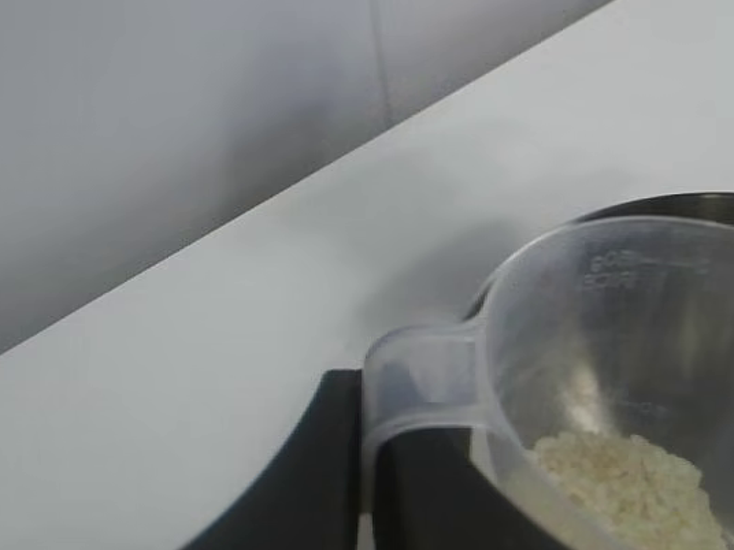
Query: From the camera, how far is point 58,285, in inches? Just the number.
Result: 20.8
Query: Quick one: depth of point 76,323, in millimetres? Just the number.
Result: 436
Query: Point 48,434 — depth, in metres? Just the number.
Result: 0.391
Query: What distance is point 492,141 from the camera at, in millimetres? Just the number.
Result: 466
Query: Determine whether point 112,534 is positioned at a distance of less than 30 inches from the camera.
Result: Yes
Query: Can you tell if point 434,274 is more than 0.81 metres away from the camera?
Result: No
